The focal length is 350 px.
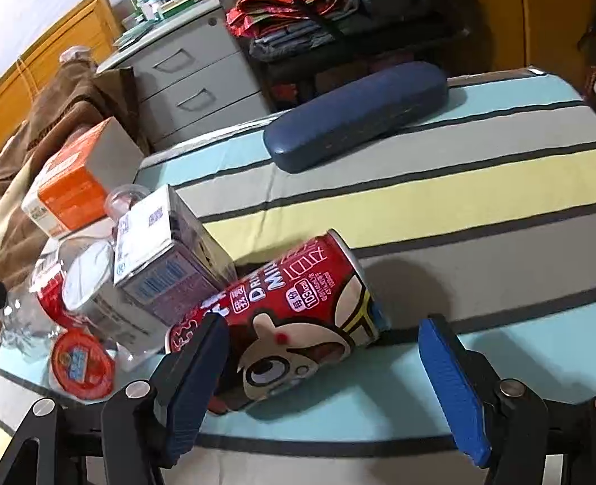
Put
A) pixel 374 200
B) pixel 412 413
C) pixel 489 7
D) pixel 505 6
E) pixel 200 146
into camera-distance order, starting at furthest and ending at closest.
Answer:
pixel 489 7, pixel 505 6, pixel 200 146, pixel 374 200, pixel 412 413

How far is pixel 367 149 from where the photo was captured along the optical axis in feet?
0.770

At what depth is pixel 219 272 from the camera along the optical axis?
0.169 metres

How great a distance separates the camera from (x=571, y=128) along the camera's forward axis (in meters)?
0.175

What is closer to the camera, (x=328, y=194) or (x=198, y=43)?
(x=328, y=194)

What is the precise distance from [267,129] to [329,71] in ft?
1.775

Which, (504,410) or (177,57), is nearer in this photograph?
(504,410)

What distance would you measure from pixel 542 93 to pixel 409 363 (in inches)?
9.09

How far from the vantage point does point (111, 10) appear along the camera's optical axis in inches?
36.00

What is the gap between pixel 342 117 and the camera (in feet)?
0.751

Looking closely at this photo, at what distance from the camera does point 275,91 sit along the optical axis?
0.999m

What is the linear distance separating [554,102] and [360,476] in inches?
10.82

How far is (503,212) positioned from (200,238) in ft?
0.522

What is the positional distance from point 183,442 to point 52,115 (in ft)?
3.413

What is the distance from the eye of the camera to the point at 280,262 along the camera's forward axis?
13.8 centimetres

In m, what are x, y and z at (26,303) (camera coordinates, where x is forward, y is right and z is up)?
(0.292, -0.301, -0.069)

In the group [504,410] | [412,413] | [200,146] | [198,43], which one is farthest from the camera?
[198,43]

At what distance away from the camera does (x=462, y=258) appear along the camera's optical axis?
0.519 ft

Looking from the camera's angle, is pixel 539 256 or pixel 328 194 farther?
pixel 328 194

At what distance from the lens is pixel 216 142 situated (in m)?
0.319

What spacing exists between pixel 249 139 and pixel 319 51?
462 millimetres

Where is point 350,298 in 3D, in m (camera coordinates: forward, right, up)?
(0.125, 0.019, -0.021)

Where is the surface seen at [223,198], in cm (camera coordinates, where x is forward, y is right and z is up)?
(25.9, -5.7, 3.3)
